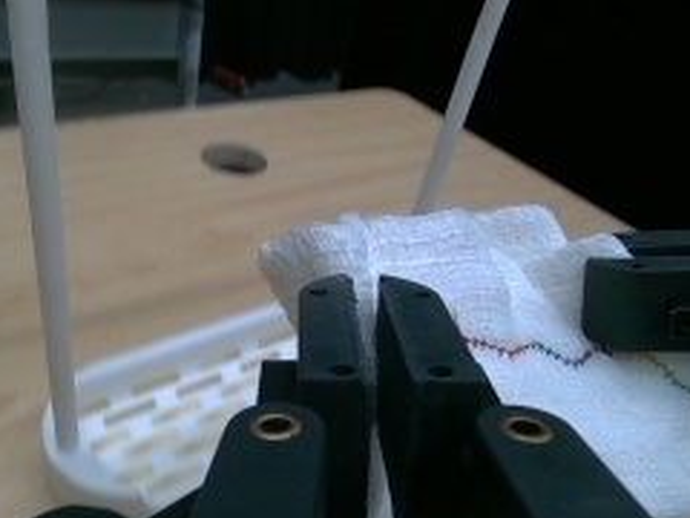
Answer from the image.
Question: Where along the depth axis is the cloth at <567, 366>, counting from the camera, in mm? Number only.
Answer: 138

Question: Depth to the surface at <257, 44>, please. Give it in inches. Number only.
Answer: 94

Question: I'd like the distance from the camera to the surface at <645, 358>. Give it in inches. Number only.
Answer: 6

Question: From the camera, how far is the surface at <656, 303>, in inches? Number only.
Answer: 5

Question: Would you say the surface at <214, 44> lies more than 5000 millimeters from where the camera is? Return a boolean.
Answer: false

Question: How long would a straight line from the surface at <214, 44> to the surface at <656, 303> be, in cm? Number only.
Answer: 235

